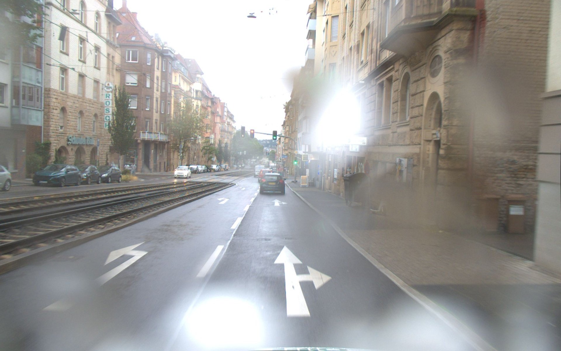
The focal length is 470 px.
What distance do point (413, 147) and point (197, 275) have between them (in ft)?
32.8

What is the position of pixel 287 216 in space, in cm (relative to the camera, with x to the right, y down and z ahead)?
(8, 139, 1568)

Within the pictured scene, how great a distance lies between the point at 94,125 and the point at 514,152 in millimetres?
46026

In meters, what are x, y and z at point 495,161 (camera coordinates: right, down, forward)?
(5.40, -0.28, 12.07)

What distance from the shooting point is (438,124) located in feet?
45.5

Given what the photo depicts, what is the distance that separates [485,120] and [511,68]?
139 cm

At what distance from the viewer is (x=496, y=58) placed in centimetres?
1200

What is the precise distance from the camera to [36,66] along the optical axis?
34.9 m

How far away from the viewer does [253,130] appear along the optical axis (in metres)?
55.6

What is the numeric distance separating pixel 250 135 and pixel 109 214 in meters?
40.5

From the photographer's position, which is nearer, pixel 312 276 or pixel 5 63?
pixel 312 276

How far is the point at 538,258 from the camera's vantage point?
7669mm

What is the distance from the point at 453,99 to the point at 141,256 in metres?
8.39

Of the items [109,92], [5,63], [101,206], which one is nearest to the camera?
[101,206]

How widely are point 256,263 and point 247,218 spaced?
7098 millimetres

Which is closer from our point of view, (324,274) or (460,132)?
(324,274)

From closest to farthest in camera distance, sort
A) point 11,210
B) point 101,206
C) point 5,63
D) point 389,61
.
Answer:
point 11,210
point 101,206
point 389,61
point 5,63

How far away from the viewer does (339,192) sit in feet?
102

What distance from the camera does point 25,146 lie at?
35282mm

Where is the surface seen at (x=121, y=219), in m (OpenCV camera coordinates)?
(-4.87, 1.32, 14.07)

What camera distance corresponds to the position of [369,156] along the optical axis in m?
19.4

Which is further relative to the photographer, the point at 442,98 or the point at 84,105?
the point at 84,105

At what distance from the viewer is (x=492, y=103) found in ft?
39.4
